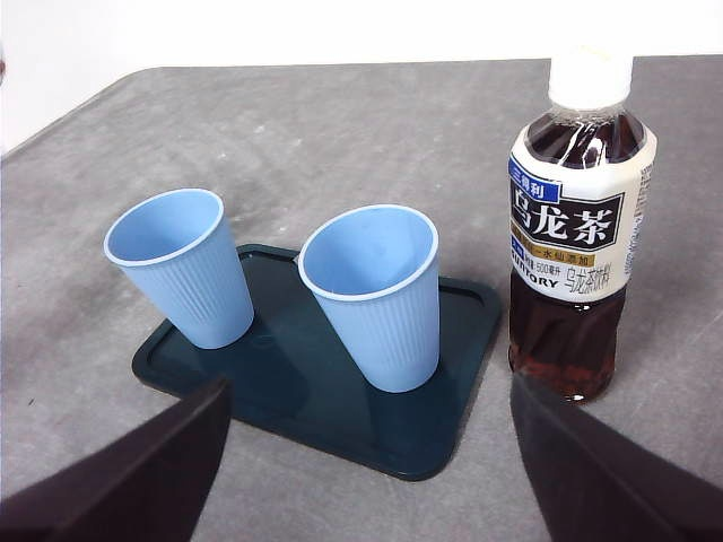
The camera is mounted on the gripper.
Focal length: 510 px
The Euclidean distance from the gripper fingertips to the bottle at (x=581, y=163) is 140 millimetres.
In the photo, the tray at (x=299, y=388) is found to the left of the gripper.
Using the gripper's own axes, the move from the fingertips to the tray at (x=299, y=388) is 51 millimetres left, 140 millimetres down and 205 millimetres forward.
